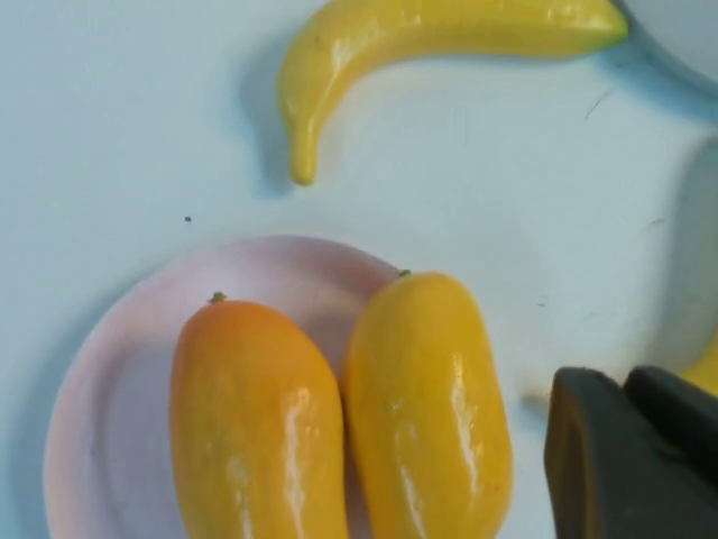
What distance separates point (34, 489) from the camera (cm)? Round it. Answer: The range from the camera to point (34, 489) is 29 cm.
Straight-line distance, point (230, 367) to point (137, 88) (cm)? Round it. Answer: Between point (230, 367) and point (137, 88), the distance is 18 cm.
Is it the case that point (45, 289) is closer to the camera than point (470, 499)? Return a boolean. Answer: false
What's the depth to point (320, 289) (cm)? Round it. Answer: The z-distance from the camera to point (320, 289) is 32 cm.
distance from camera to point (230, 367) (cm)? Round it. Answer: Point (230, 367) sits 25 cm from the camera.
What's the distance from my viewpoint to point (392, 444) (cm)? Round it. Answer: Relative to the camera, point (392, 444) sits at a depth of 23 cm.
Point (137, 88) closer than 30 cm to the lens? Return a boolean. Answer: false
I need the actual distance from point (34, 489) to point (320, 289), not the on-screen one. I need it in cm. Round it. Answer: The vector from point (34, 489) to point (320, 289) has a length of 15 cm.
